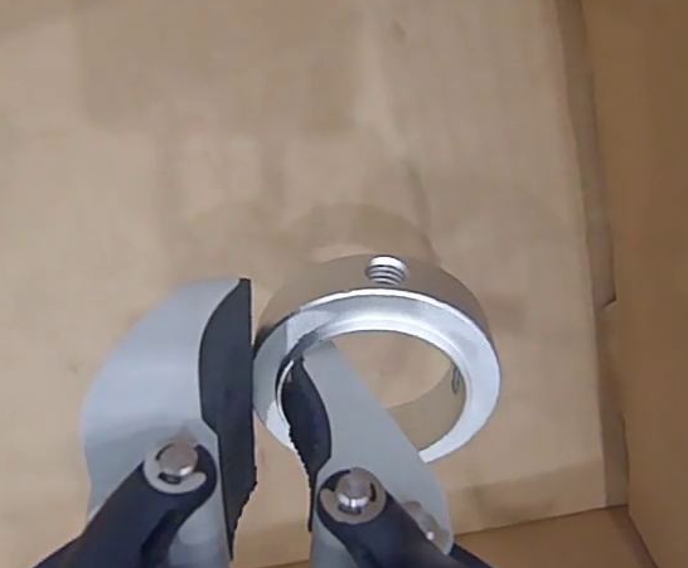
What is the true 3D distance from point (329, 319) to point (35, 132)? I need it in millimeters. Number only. 96
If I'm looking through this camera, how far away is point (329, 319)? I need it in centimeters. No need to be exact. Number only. 11
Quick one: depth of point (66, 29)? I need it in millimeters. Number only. 141
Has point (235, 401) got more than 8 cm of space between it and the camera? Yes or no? Yes.
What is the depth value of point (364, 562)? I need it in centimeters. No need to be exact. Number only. 8
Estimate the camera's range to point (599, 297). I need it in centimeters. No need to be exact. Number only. 17
